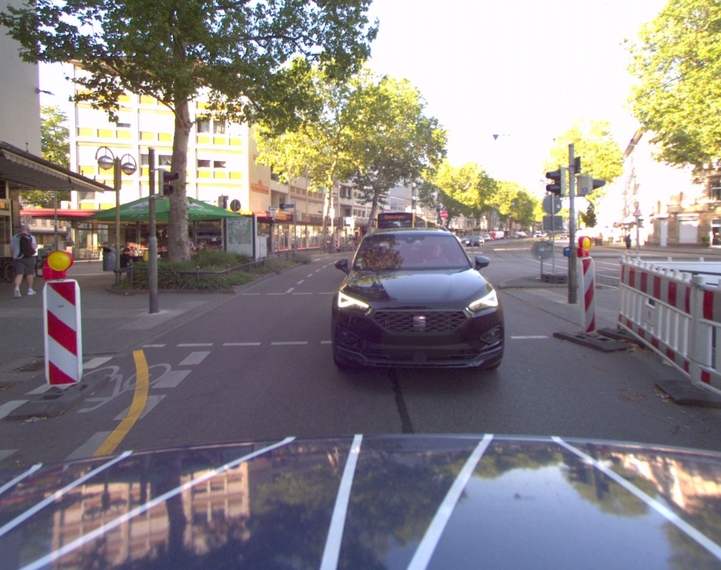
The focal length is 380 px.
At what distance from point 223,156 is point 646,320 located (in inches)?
1258

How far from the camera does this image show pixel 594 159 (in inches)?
1940

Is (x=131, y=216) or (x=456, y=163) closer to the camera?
(x=131, y=216)

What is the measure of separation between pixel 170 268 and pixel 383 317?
10.1 m

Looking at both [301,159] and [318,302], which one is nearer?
[318,302]

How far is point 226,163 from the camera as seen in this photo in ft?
103

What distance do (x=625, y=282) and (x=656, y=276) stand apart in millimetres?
559

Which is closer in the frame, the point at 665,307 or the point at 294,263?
the point at 665,307

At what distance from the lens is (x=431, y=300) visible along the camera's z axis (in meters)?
4.08

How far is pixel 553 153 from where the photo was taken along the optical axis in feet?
187

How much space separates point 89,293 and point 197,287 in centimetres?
370

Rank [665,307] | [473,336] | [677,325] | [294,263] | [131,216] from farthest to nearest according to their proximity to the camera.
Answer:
[294,263] → [131,216] → [665,307] → [677,325] → [473,336]

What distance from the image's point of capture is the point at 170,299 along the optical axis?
400 inches

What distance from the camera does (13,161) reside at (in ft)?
30.0

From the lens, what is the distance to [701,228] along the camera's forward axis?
3957 centimetres

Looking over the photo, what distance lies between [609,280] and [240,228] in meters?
14.4

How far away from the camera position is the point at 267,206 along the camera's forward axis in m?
35.3

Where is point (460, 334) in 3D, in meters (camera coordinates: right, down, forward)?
(0.90, 0.44, 3.56)

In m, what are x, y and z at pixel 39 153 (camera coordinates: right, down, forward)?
(-13.40, -5.49, 15.48)

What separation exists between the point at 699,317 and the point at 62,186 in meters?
19.0

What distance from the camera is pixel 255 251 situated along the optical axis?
16.6m

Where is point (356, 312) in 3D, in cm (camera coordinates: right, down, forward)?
(-5, 27, 393)

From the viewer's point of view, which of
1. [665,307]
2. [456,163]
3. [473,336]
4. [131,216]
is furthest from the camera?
[456,163]
